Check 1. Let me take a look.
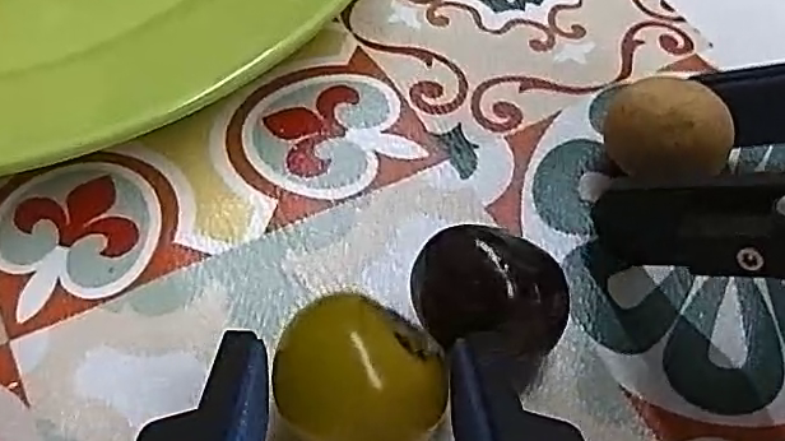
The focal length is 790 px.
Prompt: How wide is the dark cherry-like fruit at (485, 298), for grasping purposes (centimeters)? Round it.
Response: approx. 2 cm

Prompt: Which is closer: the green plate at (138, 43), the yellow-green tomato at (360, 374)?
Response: the yellow-green tomato

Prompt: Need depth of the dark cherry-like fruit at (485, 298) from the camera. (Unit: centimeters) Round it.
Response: approx. 12 cm

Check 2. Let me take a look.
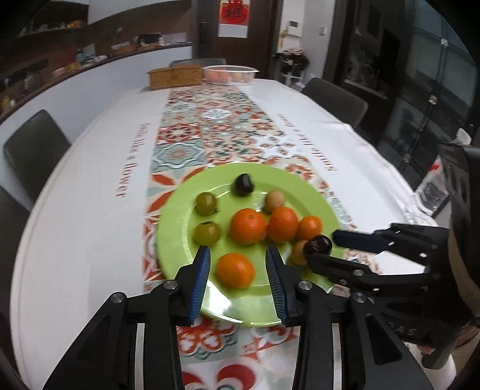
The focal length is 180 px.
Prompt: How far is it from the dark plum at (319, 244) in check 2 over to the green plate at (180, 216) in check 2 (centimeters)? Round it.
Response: approx. 15 cm

